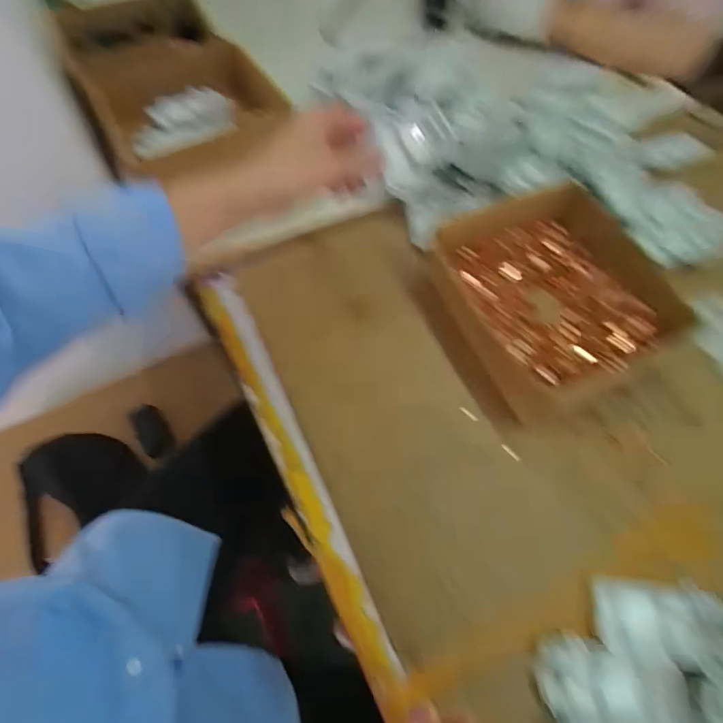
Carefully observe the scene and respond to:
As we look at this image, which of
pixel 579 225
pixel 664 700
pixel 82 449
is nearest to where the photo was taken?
pixel 664 700

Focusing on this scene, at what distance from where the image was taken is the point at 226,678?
0.413 meters

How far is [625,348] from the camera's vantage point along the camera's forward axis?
1.358 ft

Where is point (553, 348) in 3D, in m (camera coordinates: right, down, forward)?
(0.189, -0.012, 0.420)

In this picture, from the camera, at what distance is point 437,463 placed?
0.420 metres

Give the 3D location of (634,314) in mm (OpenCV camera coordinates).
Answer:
(274, -47, 429)

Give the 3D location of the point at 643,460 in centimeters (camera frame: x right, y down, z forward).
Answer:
(25.9, 9.1, 39.2)

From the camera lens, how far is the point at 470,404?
1.374 feet

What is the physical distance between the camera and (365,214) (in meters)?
0.514

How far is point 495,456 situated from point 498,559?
0.093 meters

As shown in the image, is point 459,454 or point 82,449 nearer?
point 459,454

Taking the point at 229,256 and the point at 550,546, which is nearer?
the point at 550,546

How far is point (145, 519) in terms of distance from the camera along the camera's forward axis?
0.487 metres

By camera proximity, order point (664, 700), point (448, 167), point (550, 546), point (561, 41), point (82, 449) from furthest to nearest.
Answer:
point (82, 449)
point (561, 41)
point (448, 167)
point (550, 546)
point (664, 700)

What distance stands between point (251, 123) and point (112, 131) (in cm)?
19.5

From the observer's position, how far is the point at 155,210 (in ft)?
1.136

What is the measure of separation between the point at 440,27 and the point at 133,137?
21.03 inches

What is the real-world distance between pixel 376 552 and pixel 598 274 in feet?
1.204

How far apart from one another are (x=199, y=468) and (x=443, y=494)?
0.395m

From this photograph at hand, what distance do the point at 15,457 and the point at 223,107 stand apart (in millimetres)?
697

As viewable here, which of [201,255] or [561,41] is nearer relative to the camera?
[201,255]

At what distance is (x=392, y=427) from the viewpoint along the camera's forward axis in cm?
42.5

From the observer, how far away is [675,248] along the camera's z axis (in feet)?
1.572
